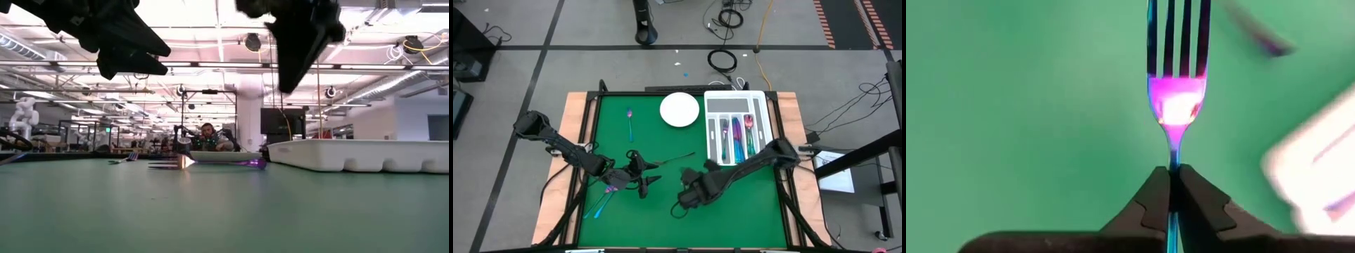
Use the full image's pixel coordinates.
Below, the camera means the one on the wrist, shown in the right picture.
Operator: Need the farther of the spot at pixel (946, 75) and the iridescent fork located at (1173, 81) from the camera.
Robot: the spot at pixel (946, 75)
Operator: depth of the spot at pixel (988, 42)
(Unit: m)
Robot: 0.193 metres
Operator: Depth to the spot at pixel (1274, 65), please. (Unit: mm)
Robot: 230 millimetres
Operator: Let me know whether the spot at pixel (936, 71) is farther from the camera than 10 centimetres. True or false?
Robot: true
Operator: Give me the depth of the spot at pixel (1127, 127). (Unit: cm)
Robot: 20.9 centimetres
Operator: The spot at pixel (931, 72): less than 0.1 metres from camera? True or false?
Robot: false
